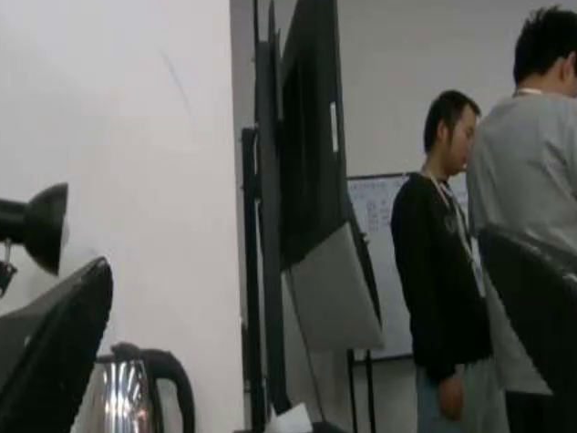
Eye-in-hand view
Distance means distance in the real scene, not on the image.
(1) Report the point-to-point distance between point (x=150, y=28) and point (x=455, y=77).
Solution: 2.78m
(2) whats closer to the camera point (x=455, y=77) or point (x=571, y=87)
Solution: point (x=571, y=87)
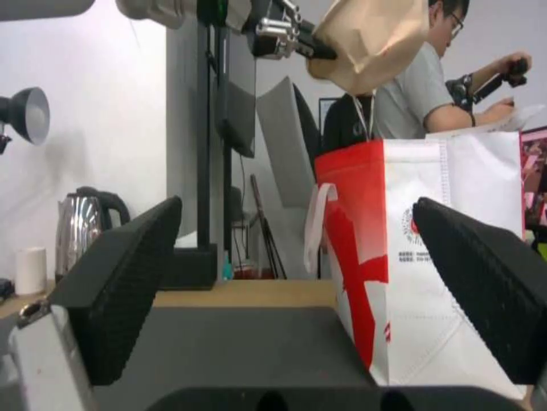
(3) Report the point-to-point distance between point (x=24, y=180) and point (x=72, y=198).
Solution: 0.28m
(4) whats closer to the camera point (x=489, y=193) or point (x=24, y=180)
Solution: point (x=489, y=193)
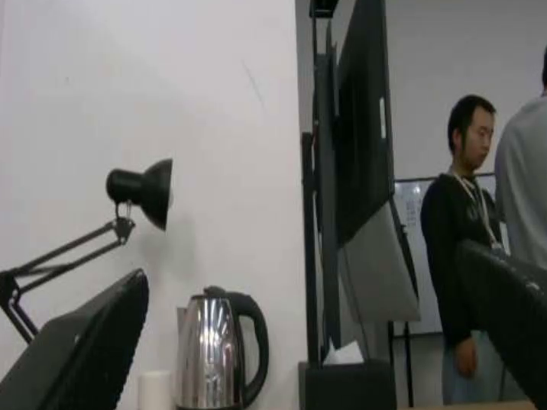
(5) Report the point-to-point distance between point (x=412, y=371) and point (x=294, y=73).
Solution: 2.15m
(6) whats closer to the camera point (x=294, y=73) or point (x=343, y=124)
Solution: point (x=294, y=73)
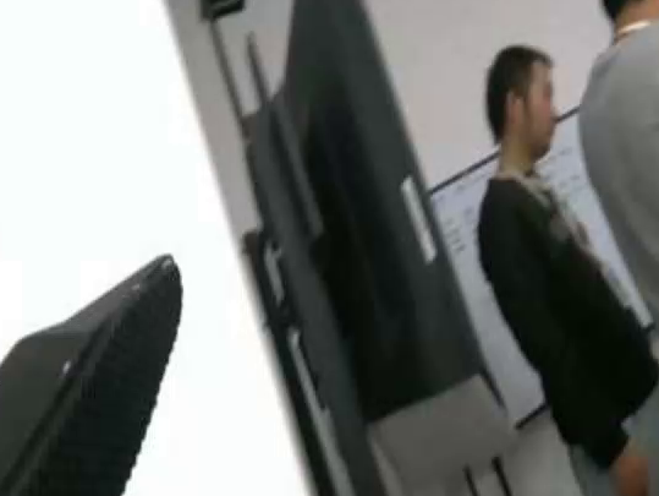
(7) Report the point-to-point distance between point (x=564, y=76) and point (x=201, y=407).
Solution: 2.80m
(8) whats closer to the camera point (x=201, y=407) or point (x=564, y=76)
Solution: point (x=201, y=407)
